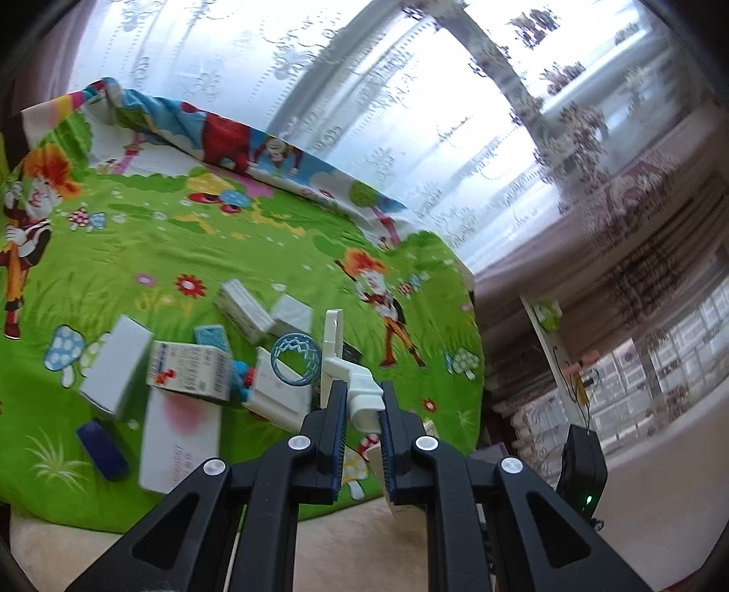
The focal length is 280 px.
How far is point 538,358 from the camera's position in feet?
4.772

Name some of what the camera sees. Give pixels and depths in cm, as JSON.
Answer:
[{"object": "white plastic bracket", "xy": [353, 382], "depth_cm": 11.9}]

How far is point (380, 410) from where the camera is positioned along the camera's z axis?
9.8 cm

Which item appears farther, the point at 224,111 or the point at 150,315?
the point at 224,111

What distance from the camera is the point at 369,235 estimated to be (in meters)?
0.632

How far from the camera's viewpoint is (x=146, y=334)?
192 mm

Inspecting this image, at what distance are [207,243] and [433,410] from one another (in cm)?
43.5

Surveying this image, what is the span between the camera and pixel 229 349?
259 millimetres

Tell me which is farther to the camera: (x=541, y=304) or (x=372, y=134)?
(x=541, y=304)

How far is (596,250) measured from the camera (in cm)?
82.6

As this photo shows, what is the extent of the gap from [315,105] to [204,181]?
12.51 inches

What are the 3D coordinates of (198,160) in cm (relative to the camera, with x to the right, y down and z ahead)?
(-29.8, -28.8, 40.1)

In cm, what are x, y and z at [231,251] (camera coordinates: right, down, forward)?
(-17.8, -8.9, 35.5)

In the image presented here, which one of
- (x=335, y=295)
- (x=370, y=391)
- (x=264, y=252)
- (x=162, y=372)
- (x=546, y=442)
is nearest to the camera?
(x=370, y=391)

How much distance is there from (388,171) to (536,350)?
142.4 centimetres

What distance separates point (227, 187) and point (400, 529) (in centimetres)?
55.0

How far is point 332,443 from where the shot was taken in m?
0.075

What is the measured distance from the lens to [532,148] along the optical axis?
645 mm
